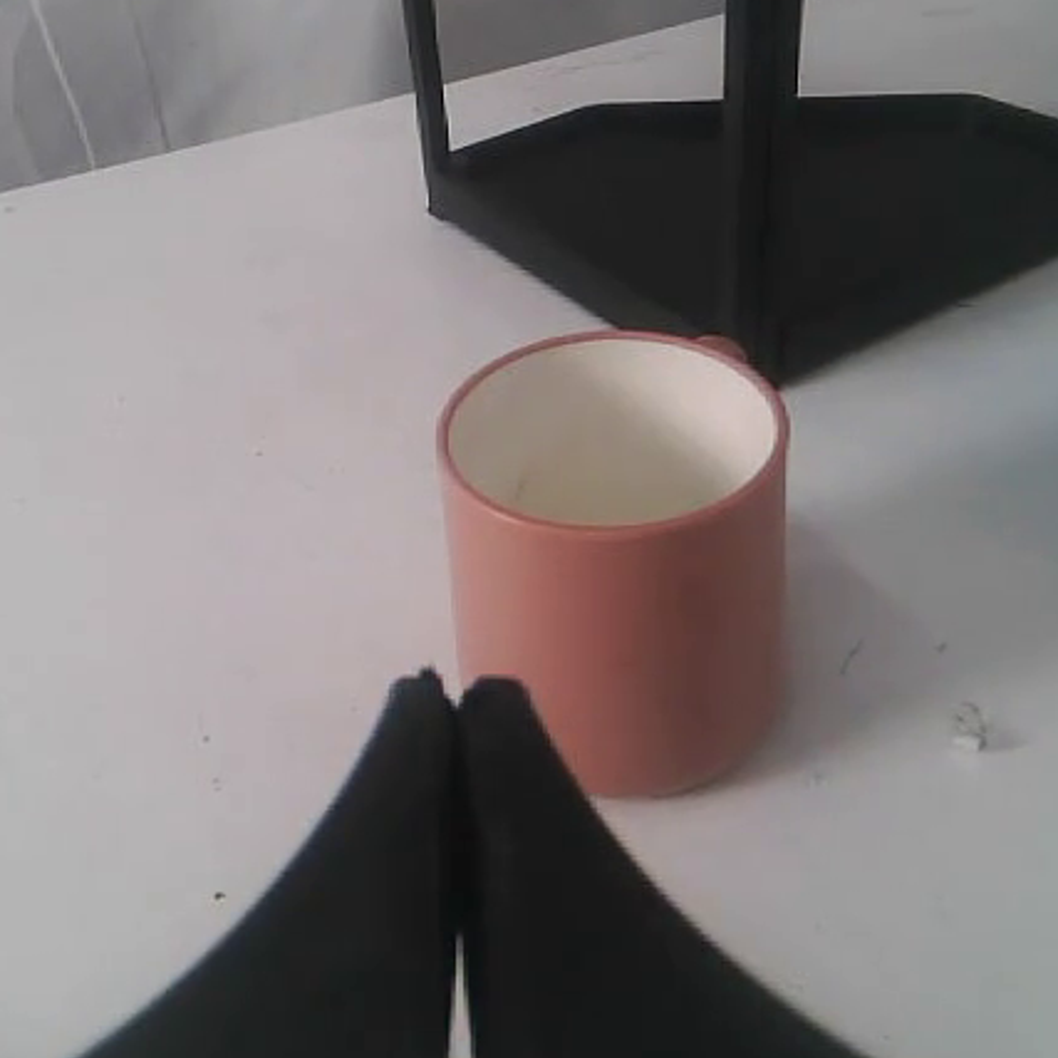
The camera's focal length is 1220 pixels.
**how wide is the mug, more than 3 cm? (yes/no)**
yes

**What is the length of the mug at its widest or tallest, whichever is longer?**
Estimated 11.2 cm.

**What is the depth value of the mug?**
The depth is 32.7 cm.

